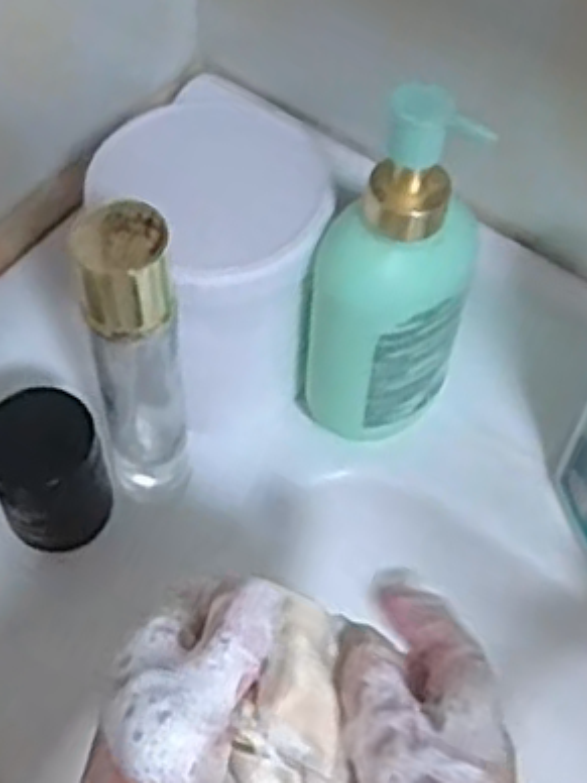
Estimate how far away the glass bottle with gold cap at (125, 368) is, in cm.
53.1
